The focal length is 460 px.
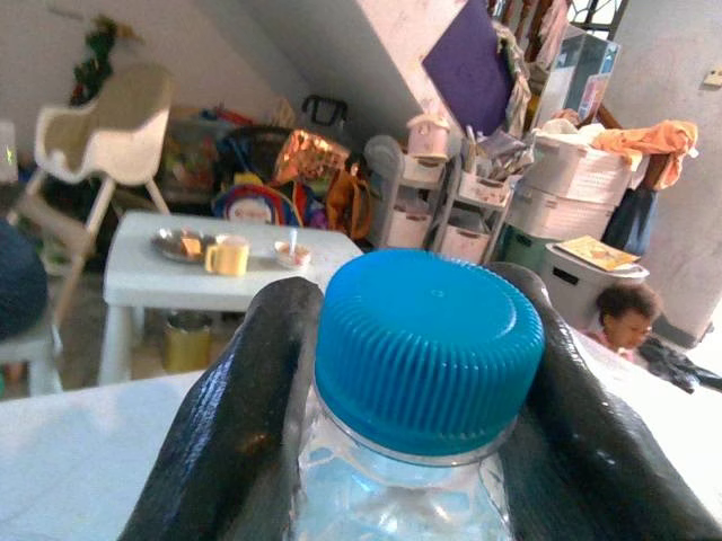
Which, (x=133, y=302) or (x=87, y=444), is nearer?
(x=87, y=444)

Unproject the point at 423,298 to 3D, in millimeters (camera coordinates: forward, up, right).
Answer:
(67, -5, 9)

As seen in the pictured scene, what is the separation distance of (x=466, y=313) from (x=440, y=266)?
12 mm

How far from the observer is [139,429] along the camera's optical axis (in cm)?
28.7

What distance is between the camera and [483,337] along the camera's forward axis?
0.201 ft

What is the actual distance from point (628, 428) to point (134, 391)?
0.33m

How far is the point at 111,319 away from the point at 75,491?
823 mm

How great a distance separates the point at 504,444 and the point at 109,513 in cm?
24.0

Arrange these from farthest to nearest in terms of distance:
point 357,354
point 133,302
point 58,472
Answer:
point 133,302 → point 58,472 → point 357,354

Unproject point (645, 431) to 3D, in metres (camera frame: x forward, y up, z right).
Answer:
(0.065, -0.023, 0.040)

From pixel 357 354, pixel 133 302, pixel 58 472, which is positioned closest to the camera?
pixel 357 354

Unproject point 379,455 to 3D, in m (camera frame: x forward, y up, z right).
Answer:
(0.066, -0.027, 0.003)

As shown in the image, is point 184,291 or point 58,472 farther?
point 184,291

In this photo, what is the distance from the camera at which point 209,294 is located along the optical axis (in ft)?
3.33

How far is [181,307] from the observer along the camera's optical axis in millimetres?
1005

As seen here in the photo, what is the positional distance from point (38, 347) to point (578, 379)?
118.8cm

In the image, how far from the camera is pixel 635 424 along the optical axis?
0.06 metres

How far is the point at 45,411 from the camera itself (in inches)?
11.20

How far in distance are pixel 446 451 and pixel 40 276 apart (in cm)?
119.4

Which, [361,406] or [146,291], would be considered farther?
[146,291]

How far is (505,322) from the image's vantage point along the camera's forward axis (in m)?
0.07

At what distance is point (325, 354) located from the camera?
66 mm

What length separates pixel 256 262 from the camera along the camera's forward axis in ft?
3.96
